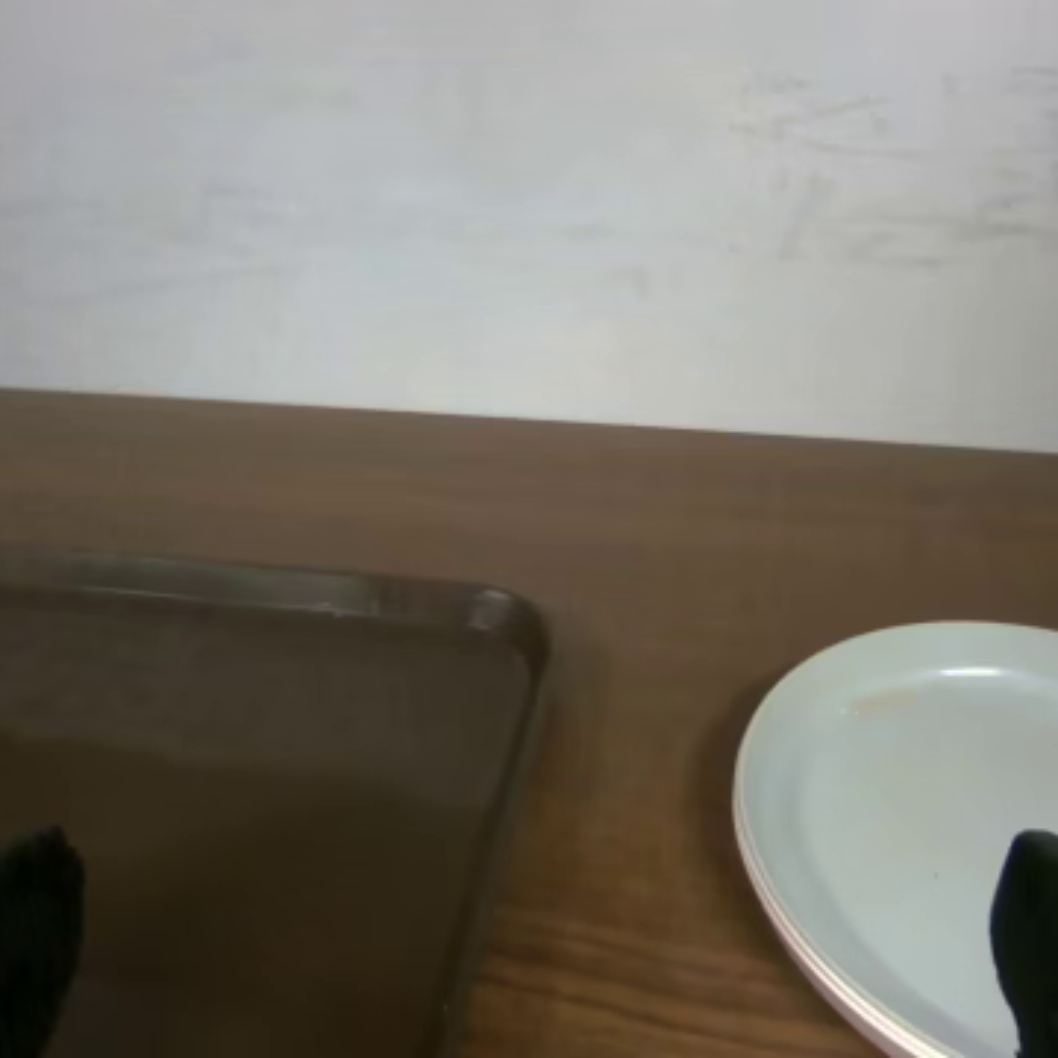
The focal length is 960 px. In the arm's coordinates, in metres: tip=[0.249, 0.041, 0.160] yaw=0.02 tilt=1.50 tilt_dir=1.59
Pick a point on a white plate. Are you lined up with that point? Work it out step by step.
White plate: at (947, 736)
Going straight down, the gripper lands: below the picture
Error right in the picture ≈ 0.146 m
Error up in the picture ≈ 0.199 m
Picture right, in the arm's axes = (cos(yaw), sin(yaw)) = (cos(0.02), sin(0.02)) = (1.000, 0.020)
Picture up, in the arm's axes = (-sin(yaw), cos(yaw)) = (-0.020, 1.000)
Move = error right × picture right + error up × picture up = 0.146 × (1.000, 0.020) + 0.199 × (-0.020, 1.000) = (0.142, 0.202) m
New position = tip + move = (0.249, 0.041) + (0.142, 0.202) = (0.391, 0.243) m
Distance to move = √(0.142² + 0.202²) = 0.247 m
Lined up (within 0.02 m)? 0.247 ≥ 0.02, so no
